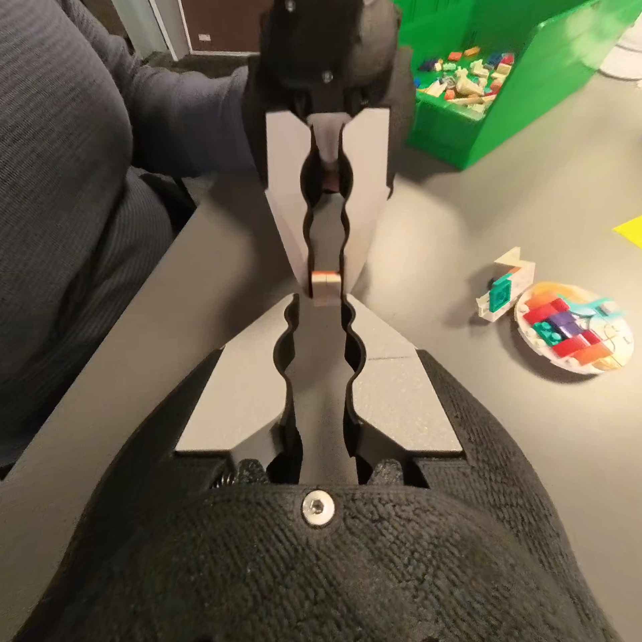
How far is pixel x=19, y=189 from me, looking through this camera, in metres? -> 0.141
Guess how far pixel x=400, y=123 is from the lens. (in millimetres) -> 143
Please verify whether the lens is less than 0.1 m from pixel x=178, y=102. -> no
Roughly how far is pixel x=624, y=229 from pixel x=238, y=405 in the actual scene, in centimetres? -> 32.2
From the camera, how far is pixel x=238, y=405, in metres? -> 0.075
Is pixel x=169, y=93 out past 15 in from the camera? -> no
